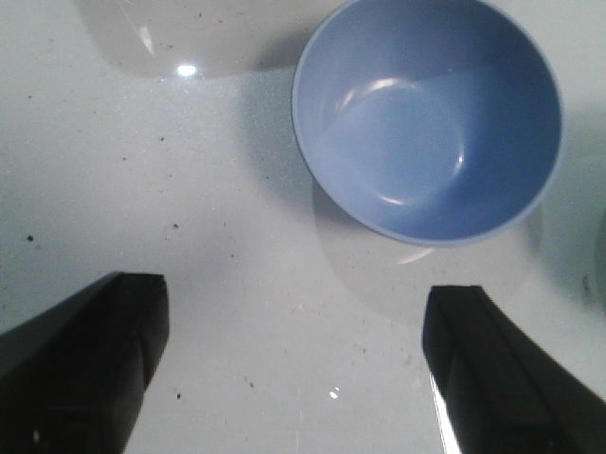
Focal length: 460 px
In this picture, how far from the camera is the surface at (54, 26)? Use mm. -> 286
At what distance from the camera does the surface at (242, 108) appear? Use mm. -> 281
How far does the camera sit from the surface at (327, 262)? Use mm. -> 263
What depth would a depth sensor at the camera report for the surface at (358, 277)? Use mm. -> 262
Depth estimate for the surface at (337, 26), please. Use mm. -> 238
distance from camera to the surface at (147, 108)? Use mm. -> 277
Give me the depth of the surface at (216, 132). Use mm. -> 276
